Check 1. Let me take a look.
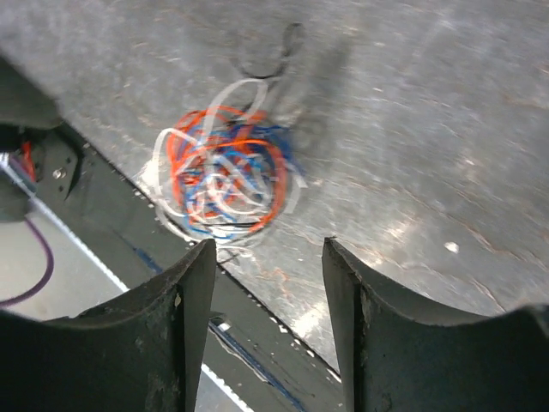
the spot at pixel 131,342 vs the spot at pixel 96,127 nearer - The spot at pixel 131,342.
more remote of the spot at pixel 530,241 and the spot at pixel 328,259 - The spot at pixel 530,241.
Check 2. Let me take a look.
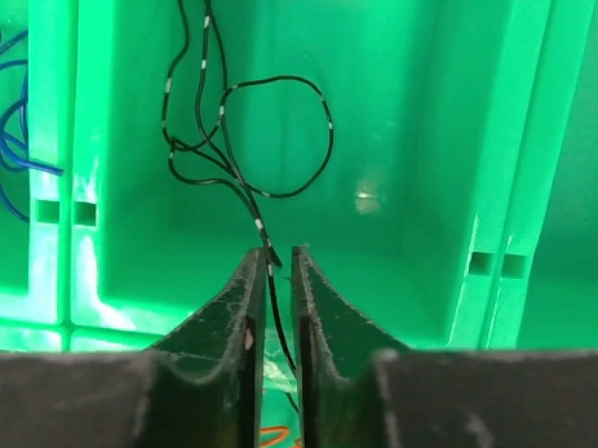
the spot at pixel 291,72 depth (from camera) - 201 mm.
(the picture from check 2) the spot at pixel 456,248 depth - 147 mm.
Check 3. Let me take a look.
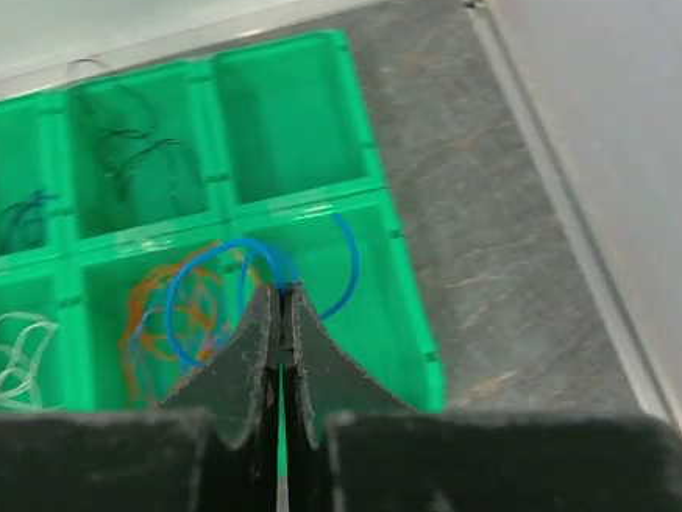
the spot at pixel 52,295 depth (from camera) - 467 mm.
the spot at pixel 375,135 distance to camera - 548 mm.
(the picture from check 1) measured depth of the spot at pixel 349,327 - 99 mm.
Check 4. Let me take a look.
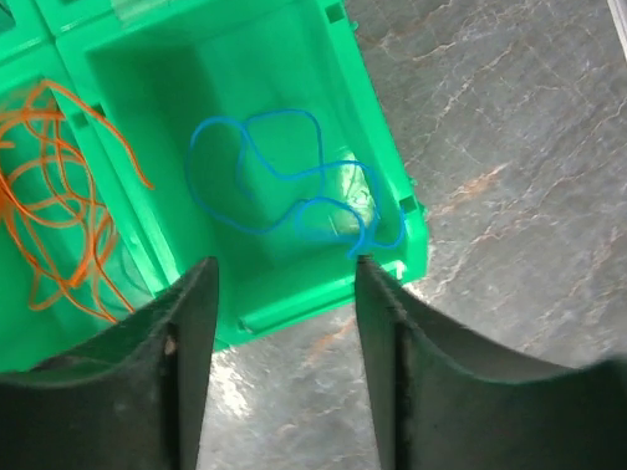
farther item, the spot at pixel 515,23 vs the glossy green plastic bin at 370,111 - The spot at pixel 515,23.
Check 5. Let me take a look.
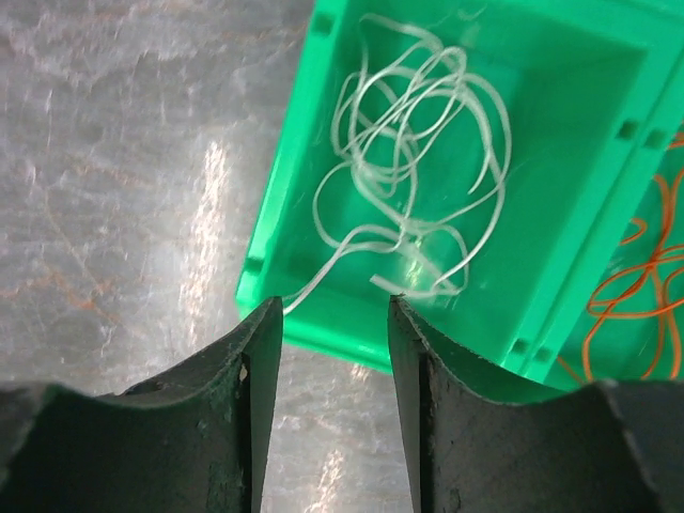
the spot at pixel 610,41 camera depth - 139 mm.
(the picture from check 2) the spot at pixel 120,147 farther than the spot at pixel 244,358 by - 62 mm.
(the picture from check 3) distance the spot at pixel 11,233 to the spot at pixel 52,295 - 91 mm.
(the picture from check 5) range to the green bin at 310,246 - 237 mm.
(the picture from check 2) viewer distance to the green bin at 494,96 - 130 mm.
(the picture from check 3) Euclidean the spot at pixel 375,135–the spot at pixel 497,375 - 228 mm.
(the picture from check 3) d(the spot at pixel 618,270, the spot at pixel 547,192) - 87 mm.
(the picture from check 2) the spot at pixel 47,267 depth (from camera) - 142 mm.
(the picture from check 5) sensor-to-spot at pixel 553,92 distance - 190 mm.
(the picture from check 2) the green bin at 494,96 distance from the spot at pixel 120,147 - 103 mm.
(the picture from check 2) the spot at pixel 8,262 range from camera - 161 mm.
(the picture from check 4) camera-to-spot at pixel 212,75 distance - 275 mm.
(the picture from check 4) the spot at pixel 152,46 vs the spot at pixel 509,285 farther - The spot at pixel 509,285.
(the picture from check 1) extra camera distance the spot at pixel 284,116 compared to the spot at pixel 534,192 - 50 mm.
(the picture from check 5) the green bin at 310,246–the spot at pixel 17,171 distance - 172 mm.
